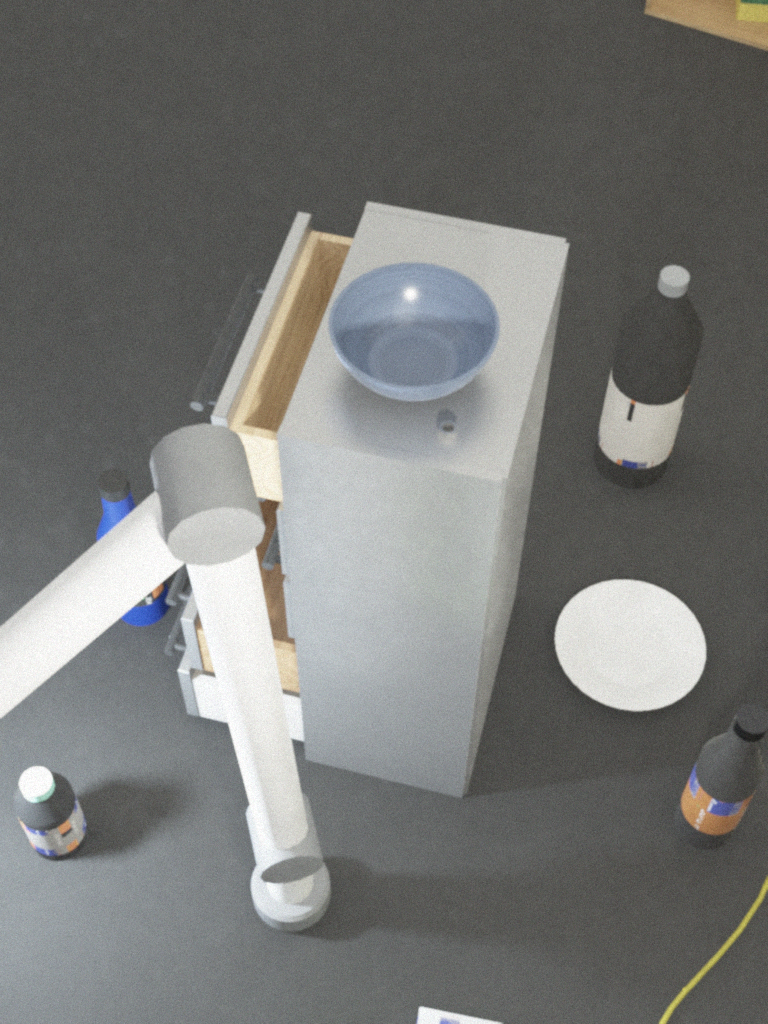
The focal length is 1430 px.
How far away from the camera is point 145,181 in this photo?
2.000 meters

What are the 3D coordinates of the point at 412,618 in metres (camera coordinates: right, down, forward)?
(0.024, 0.090, 1.208)

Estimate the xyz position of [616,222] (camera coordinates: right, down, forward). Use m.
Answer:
(0.318, -0.396, 1.959)

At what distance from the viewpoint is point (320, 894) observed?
1.376m

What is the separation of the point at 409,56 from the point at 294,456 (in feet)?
4.197

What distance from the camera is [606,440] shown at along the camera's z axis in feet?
5.453

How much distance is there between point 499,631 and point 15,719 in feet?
1.725

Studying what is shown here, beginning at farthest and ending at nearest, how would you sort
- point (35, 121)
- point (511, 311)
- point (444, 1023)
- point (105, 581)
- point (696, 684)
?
point (35, 121) > point (696, 684) > point (444, 1023) > point (511, 311) > point (105, 581)

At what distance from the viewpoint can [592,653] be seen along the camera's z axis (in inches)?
61.65

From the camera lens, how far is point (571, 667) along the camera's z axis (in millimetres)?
1544

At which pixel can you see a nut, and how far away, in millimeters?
[448, 426], 1049 millimeters

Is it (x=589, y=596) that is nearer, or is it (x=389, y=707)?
(x=389, y=707)

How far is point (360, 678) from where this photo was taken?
4.325ft

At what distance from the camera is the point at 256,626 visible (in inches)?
37.49

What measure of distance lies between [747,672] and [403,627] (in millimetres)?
511

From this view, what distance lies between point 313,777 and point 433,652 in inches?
12.07

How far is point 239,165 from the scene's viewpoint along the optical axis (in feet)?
6.627
